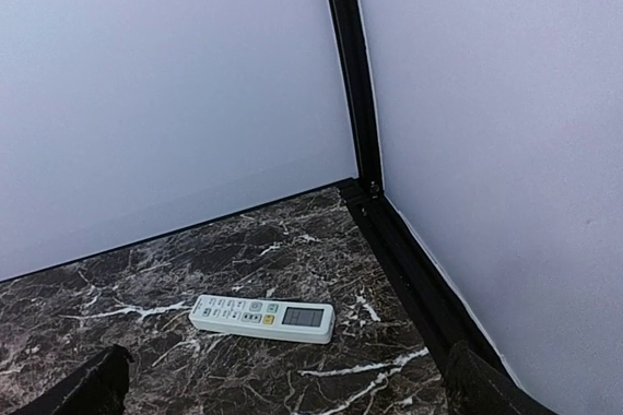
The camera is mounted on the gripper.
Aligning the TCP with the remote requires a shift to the left.
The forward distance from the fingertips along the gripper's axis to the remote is 198 millimeters.
